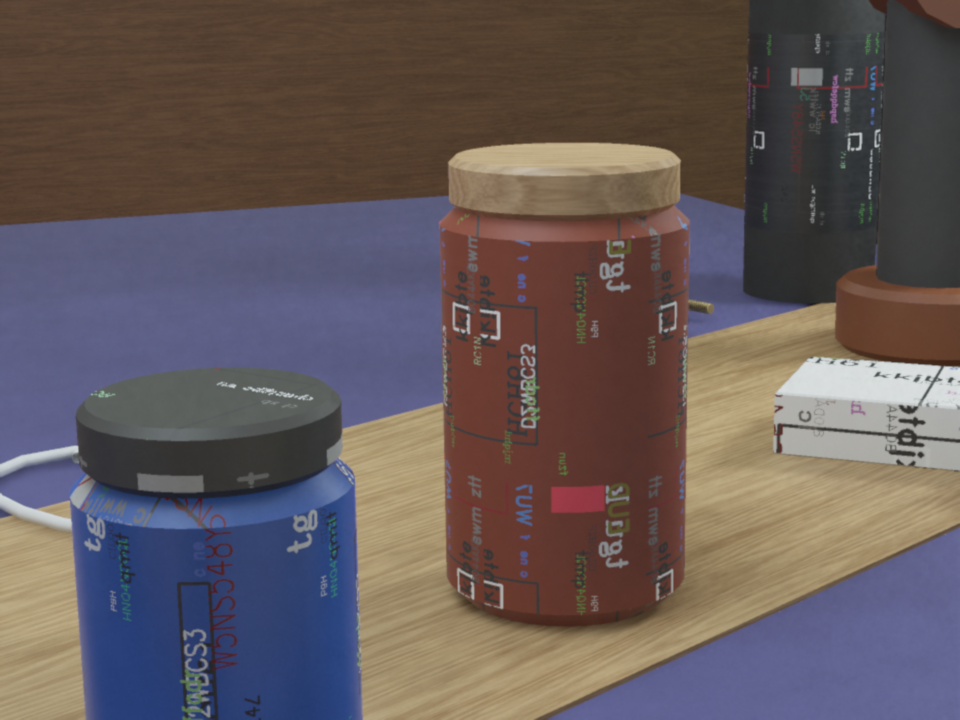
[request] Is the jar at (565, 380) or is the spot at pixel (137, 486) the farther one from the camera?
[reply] the jar at (565, 380)
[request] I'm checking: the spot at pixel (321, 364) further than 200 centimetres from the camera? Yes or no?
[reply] no
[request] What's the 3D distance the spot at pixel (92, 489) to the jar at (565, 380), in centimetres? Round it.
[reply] approx. 16 centimetres
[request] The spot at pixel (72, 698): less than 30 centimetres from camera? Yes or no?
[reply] no
